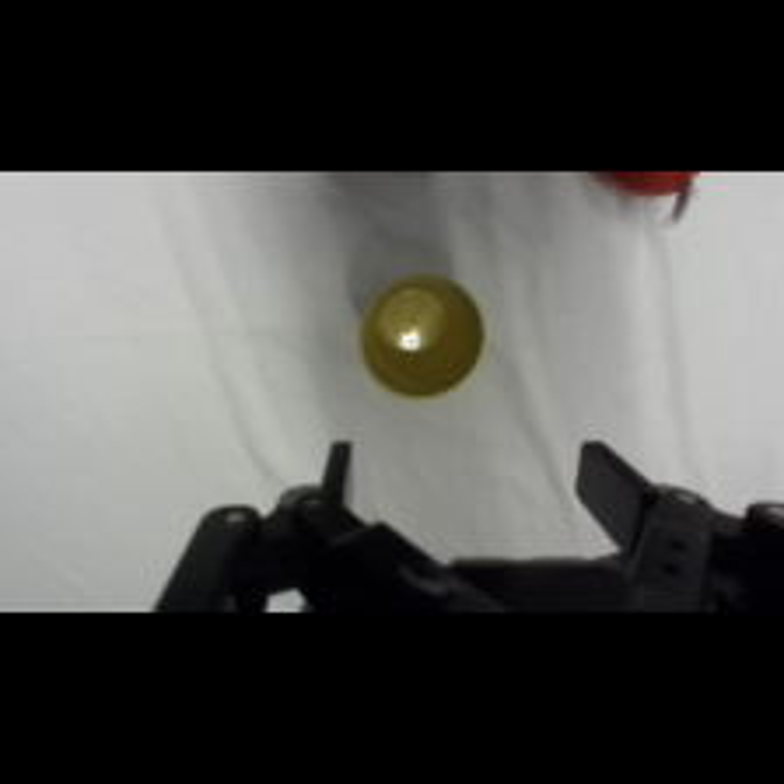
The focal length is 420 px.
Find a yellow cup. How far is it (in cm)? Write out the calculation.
Position in the image: (421, 337)
Opposite edges: (380, 380), (467, 294)
Size in the image = sqrt((467 - 380)**2 + (380 - 294)**2) = 122 px
Real size ~ 9.5 cm
Depth = focal length * real size / size in the image = 420 * 9.5 / 122 = 32.7 cm
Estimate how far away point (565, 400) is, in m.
0.36
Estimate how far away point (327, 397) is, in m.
0.36
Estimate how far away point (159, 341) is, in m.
0.35
